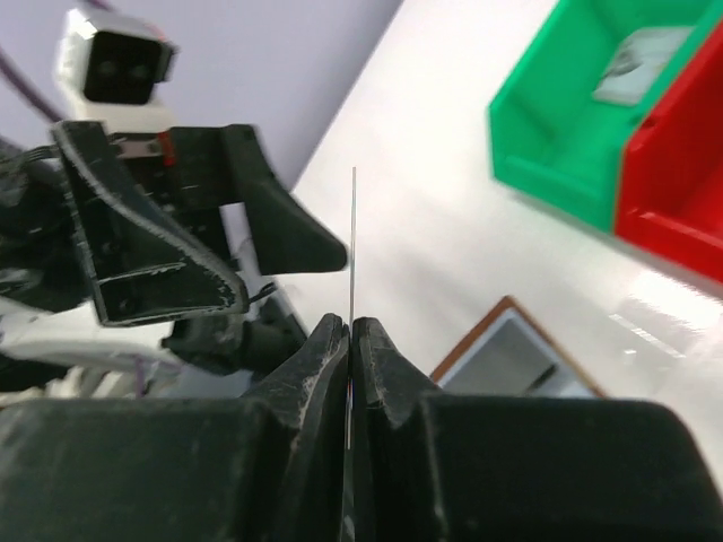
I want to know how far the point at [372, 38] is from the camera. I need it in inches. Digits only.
29.0

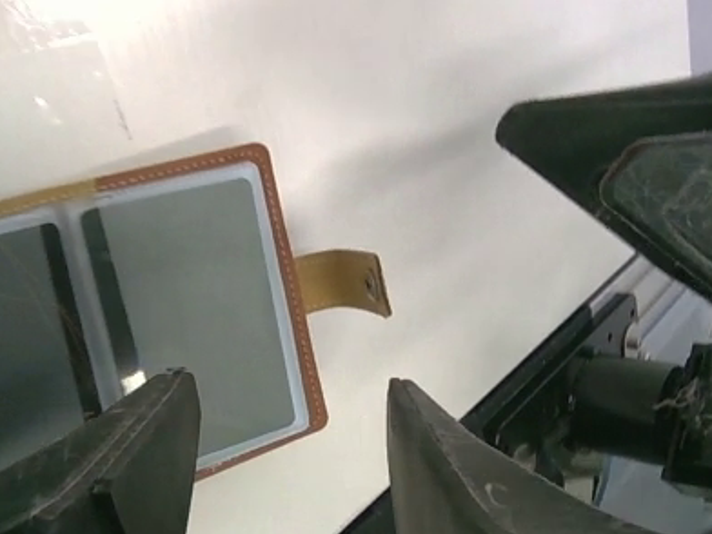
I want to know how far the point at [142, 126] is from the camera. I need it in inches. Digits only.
8.8

